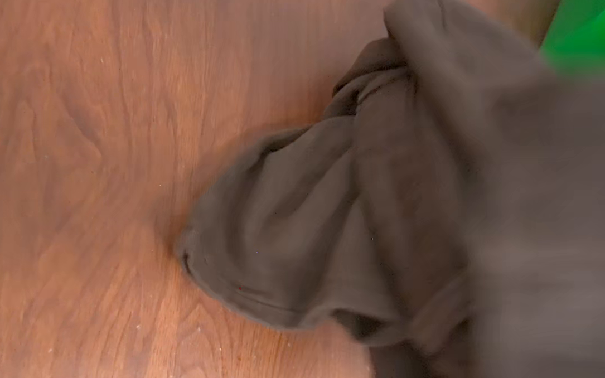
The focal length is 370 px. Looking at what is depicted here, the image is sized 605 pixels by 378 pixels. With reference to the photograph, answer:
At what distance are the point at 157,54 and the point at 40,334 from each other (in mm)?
174

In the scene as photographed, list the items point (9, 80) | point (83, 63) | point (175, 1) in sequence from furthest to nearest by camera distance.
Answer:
point (175, 1), point (83, 63), point (9, 80)

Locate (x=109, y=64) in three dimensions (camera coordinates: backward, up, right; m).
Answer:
(-0.221, 0.072, -0.119)

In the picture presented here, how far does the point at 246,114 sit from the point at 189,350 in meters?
0.153

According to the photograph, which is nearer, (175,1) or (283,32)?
(175,1)

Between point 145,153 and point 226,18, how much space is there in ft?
0.378

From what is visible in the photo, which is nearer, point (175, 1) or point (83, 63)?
point (83, 63)

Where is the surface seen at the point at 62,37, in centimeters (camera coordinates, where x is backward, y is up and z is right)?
(-20.9, 8.4, -14.2)

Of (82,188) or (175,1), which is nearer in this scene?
(82,188)

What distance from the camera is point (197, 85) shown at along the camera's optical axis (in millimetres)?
251

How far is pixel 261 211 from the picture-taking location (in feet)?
0.765

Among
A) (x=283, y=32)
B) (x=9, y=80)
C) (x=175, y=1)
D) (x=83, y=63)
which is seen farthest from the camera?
(x=283, y=32)

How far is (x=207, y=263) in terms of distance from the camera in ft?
0.713

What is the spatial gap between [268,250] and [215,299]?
0.043 m

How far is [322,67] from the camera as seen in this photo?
12.45 inches

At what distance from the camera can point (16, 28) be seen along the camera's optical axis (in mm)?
196

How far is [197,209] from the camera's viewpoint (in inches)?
8.91

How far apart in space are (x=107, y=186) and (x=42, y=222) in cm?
4.0

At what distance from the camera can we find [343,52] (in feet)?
1.091

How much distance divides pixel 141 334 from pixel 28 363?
0.193 feet

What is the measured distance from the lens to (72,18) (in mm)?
215

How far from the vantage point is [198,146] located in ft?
0.791

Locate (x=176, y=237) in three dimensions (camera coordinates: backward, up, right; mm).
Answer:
(-219, -28, -78)
